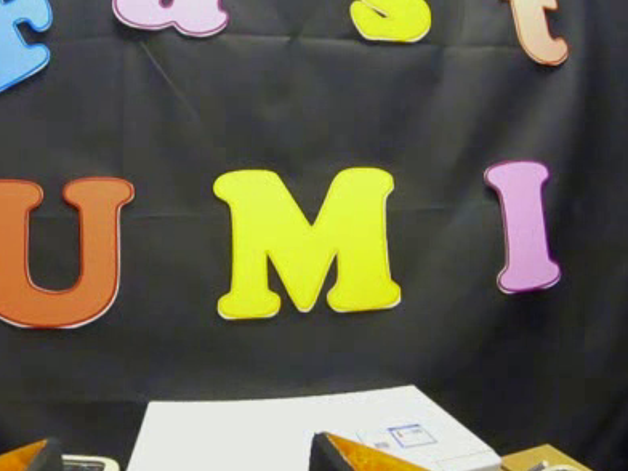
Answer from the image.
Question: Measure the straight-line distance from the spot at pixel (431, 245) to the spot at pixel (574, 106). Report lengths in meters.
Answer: Approx. 0.493 m.

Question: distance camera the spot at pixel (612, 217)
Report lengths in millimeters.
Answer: Approx. 992 mm.

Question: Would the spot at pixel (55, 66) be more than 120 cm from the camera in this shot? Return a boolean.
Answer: False

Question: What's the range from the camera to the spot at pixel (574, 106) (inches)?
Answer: Approx. 39.6 in.

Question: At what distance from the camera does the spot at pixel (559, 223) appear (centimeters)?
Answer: Approx. 101.1 cm.

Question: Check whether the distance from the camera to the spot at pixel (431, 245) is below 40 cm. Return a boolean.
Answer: False

